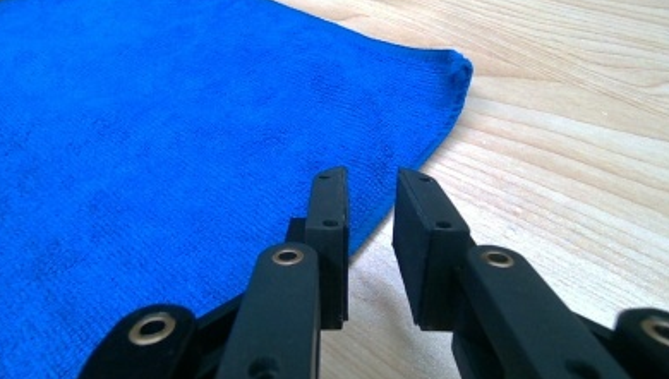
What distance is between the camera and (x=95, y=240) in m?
0.127

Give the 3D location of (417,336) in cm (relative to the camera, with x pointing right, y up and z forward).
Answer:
(2.7, -4.8, 12.0)

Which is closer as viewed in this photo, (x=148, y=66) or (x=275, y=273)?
(x=275, y=273)

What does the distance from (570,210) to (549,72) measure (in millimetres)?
76

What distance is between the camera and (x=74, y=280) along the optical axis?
0.380ft

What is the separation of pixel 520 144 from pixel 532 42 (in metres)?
0.072

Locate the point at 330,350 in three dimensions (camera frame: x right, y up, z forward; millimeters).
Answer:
(-1, -52, 119)

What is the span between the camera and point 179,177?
0.152m

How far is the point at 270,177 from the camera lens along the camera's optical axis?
6.00 inches

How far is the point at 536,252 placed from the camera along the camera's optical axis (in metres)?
0.128

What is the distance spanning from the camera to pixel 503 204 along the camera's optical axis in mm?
139

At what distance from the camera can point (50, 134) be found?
0.177 meters

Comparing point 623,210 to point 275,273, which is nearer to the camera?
point 275,273

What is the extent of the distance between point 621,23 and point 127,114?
257 millimetres

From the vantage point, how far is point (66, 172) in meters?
0.158

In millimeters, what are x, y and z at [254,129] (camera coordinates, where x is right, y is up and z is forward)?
(-36, 27, 168)

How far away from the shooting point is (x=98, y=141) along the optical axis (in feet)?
0.547

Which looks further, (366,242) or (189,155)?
(189,155)

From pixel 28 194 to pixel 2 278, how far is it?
0.155ft

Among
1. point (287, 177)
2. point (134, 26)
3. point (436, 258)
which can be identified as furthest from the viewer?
point (134, 26)

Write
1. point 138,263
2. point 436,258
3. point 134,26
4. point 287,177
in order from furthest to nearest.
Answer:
point 134,26, point 287,177, point 138,263, point 436,258

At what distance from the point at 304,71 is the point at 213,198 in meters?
0.082

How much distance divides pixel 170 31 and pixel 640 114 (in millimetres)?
242
